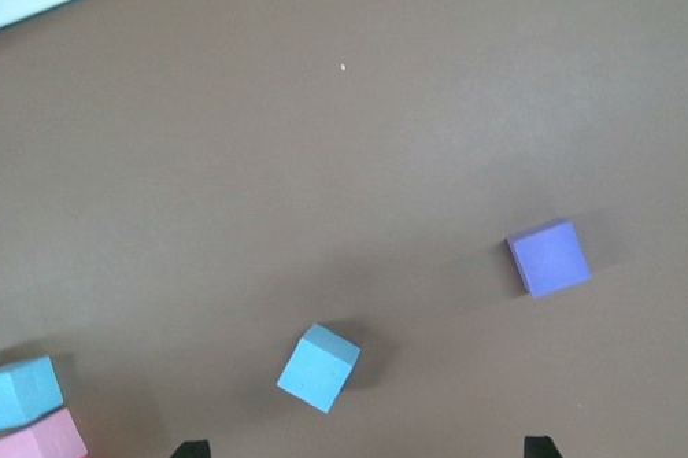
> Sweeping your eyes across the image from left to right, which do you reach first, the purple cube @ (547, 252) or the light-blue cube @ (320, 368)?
the light-blue cube
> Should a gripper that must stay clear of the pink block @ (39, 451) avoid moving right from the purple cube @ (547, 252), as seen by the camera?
no
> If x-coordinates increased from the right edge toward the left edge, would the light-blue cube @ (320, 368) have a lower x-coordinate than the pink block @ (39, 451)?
yes
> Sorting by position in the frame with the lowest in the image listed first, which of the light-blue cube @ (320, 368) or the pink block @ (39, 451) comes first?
the pink block
